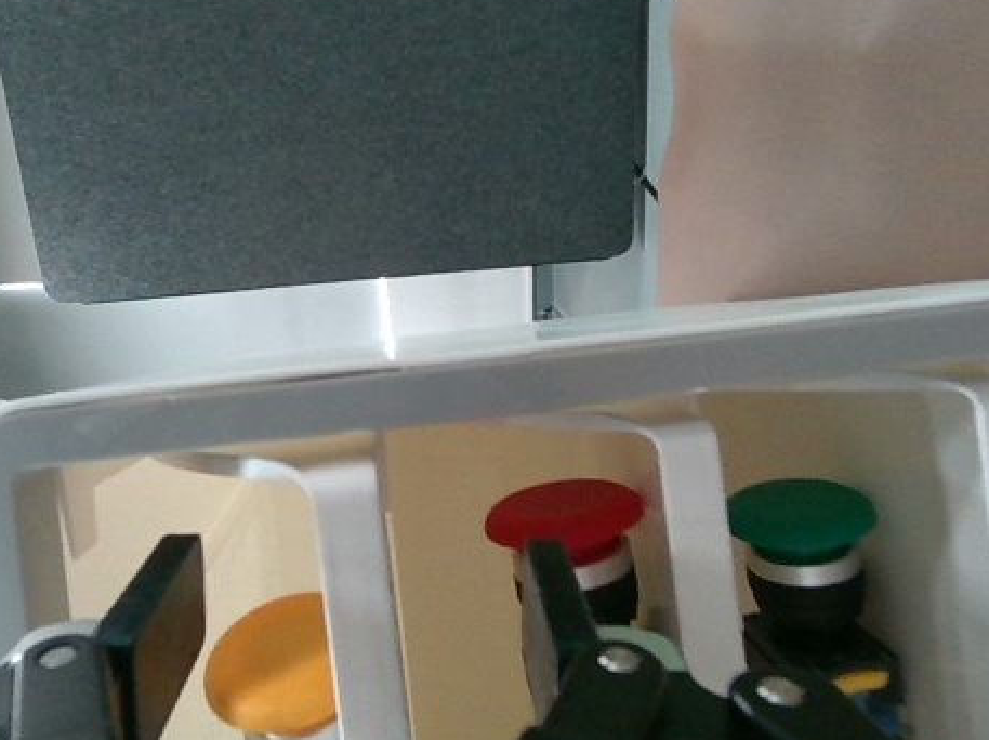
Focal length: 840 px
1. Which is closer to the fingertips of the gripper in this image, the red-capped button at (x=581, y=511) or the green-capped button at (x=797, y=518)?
the red-capped button
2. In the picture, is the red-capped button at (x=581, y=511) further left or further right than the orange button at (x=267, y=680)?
right
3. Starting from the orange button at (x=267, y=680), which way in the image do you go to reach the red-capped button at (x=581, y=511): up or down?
up
